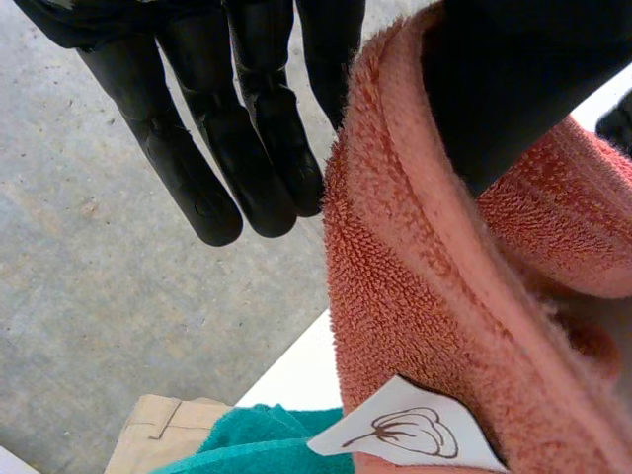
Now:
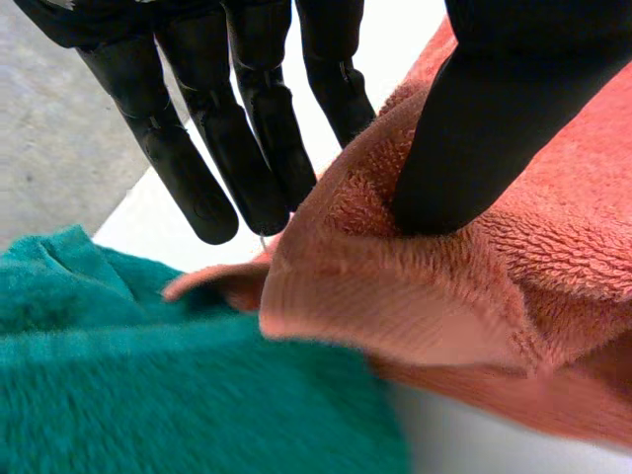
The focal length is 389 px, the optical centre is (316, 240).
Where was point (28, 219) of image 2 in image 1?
[233, 352]
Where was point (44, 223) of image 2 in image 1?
[242, 356]
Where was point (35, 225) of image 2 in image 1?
[236, 357]
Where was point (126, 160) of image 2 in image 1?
[301, 315]
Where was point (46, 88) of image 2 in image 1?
[263, 266]
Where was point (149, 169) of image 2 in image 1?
[315, 322]
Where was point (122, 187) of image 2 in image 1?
[295, 334]
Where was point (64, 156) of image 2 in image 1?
[263, 310]
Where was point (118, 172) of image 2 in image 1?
[294, 323]
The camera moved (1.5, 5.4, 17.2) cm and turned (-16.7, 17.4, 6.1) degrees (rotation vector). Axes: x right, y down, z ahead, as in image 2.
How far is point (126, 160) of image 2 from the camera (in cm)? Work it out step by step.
In image 1: (301, 315)
Lens distortion: small
With the camera's turn undone = (301, 315) rotated by (16.7, -17.4, -6.1) degrees = (180, 209)
Disparity in x = 180 - 126 = 54 px
Pixels from centre = 180 - 316 = -136 px
Depth = (focal length * move right - pixels from centre * move ahead) / disparity = (389 * 1.5 - (-136) * 17.2) / 54 = (583.5 - (-2339.2)) / 54 = 2922.7 / 54 = 54.1 cm
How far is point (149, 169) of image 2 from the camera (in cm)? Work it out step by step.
In image 1: (315, 322)
Lens distortion: small
With the camera's turn undone = (315, 322) rotated by (16.7, -17.4, -6.1) degrees = (197, 214)
Disparity in x = 197 - 149 = 48 px
Pixels from centre = 197 - 316 = -119 px
Depth = (focal length * move right - pixels from centre * move ahead) / disparity = (389 * 1.5 - (-119) * 17.2) / 48 = (583.5 - (-2046.8)) / 48 = 2630.3 / 48 = 54.8 cm
